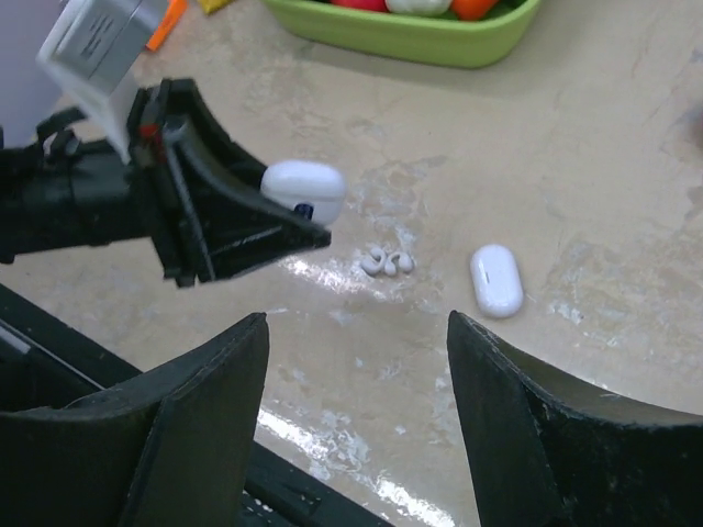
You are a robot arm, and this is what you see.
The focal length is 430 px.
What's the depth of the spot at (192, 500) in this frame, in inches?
~3 in
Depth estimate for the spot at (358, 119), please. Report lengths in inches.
~19 in
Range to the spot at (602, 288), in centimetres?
~38 cm
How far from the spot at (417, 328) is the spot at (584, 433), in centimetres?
~35 cm
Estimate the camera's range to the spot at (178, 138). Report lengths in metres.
~0.21 m
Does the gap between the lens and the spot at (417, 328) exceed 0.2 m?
yes
